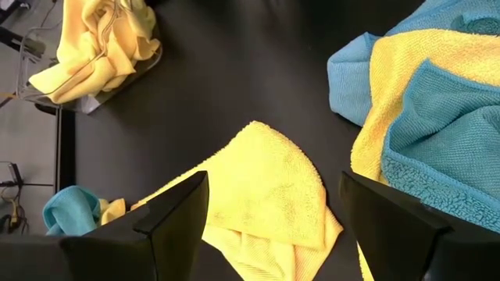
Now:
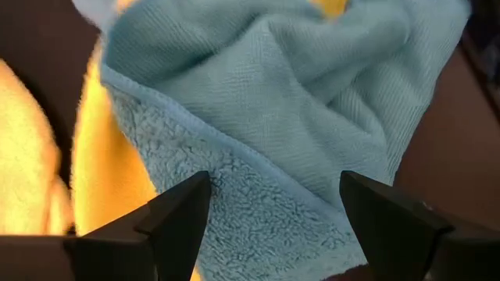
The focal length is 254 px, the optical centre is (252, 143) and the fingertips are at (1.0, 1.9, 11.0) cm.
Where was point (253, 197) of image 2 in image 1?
[486, 222]
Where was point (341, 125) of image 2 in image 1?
out of view
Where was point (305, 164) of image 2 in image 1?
out of view
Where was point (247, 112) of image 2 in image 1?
[474, 169]
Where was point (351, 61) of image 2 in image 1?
out of view
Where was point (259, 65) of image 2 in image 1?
[480, 140]
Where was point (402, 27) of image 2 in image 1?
out of view
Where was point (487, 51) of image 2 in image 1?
out of view
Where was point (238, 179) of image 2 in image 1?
[472, 209]
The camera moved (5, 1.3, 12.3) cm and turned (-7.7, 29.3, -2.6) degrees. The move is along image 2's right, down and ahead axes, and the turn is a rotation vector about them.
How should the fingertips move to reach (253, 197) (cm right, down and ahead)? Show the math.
Match in image 1: (486, 222)
Lens distortion: small
Corrected for the turn = (486, 222) rotated by (7.7, -29.3, 2.6) degrees = (307, 176)
Shift in x = 307 − 253 = 54 px
Pixels from centre = 307 − 252 = 55 px
Depth = (focal length × move right − pixels from centre × move ahead) ÷ shift = (254 × 5 − 55 × 12.3) ÷ 54 = (1270 − 676.5) ÷ 54 = 593.5 ÷ 54 = 11.0 cm
Right of the camera = (x − centre x) × depth ÷ focal length = (253 − 252) × 11.0 ÷ 254 = 0.0 cm
Down from the camera = (y − centre y) × depth ÷ focal length = (197 − 143) × 11.0 ÷ 254 = 2.3 cm
From the fingertips = (right, down, depth) − fingertips = (0.0, 2.3, 11.0) − (1.0, 1.9, 11.0) = (-1.0, 0.4, 0.0) cm
Would closing now pinch that exact spot? yes
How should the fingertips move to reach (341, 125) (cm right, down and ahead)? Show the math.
Match in image 1: out of view, so can't triangulate
Estimated depth ≈ 12.3 cm
Right of the camera = (x − centre x) × depth ÷ focal length = (341 − 252) × 12.3 ÷ 254 = 4.3 cm
Down from the camera = (y − centre y) × depth ÷ focal length = (125 − 143) × 12.3 ÷ 254 = -0.9 cm
From the fingertips = (right, down, depth) − fingertips = (4.3, -0.9, 12.3) − (1.0, 1.9, 11.0) = (3.3, -2.8, 1.3) cm
Would closing now pinch that exact spot? no
